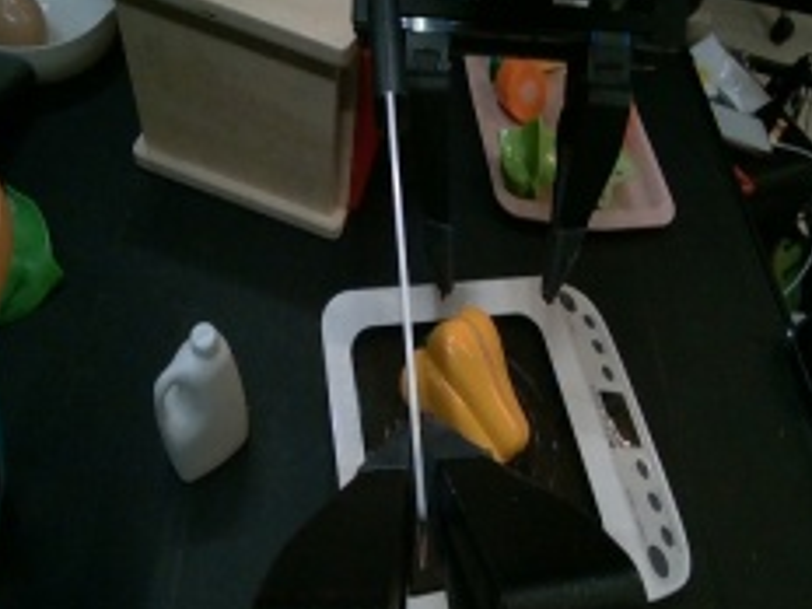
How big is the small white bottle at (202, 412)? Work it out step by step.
True size ≈ 5.3 cm
Edge pixels: (181, 348), (220, 464)
Size in the image = √((220 − 181)² + (464 − 348)²) = 122 px
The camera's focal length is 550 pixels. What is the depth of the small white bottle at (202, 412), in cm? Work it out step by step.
Distance from the camera = focal length × true size / size in the image = 550 × 5.3 / 122 = 23.9 cm
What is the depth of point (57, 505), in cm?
25.8
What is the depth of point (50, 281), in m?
0.30
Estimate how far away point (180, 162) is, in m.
0.36
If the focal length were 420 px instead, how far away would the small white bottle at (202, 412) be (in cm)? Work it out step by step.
Distance from the camera = focal length × true size / size in the image = 420 × 5.3 / 122 = 18.2 cm
